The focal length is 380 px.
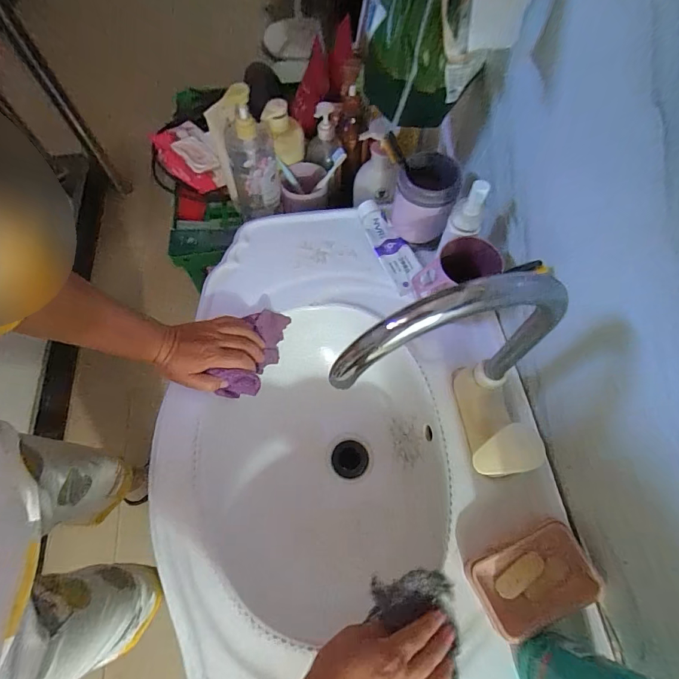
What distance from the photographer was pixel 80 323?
0.411 metres

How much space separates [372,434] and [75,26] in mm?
1408

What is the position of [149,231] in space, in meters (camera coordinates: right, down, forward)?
(-0.807, -0.457, 1.618)

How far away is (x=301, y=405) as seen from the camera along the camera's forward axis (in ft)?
2.048

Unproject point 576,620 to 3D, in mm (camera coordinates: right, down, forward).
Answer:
(234, 278, 377)

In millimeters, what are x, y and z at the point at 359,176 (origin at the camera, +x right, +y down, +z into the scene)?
(34, -274, 643)

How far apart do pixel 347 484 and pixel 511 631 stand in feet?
0.897

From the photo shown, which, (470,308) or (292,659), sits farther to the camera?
(292,659)

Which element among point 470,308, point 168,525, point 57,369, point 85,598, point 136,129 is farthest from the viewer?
point 136,129

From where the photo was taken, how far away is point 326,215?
2.104ft

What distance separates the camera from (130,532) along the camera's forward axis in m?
1.047

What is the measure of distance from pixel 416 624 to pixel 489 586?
9.4 cm

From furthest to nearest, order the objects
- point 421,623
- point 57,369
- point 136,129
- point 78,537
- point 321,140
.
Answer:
point 136,129
point 57,369
point 78,537
point 321,140
point 421,623

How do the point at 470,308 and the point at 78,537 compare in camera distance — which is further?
the point at 78,537

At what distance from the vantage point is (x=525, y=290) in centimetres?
24.5

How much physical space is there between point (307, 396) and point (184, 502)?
23.9 cm

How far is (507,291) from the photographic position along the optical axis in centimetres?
24.1

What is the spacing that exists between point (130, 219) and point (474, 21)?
158.4 cm

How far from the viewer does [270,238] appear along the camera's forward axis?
0.621m

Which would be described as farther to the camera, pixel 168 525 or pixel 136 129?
pixel 136 129

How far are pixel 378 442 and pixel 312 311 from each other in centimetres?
23.4

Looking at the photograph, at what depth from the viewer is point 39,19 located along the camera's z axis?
1.066 metres

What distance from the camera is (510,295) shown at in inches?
9.55
